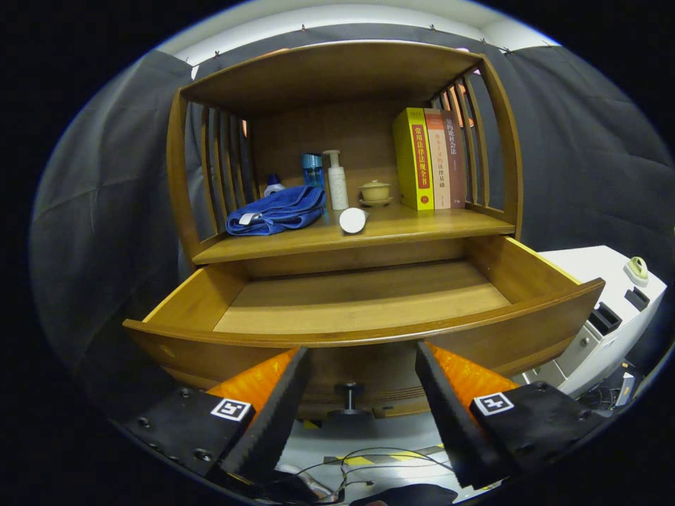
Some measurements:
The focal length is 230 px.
Prompt: What's the distance to the white pump bottle near x=336, y=181 from the camera position in cm? Format: JSON
Response: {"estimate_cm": 59.0}

Prompt: Depth of the point at x=346, y=239 from the viewer in cm? Format: JSON
Response: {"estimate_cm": 32.9}

Prompt: Of the two, the folded blue towel near x=276, y=211 and the countertop near x=439, y=223, which is closest to the camera? Format: JSON
Response: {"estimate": "countertop"}

Prompt: Let me know the depth of the white cylinder near x=352, y=221. Use cm. Format: JSON
Response: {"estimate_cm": 34.9}

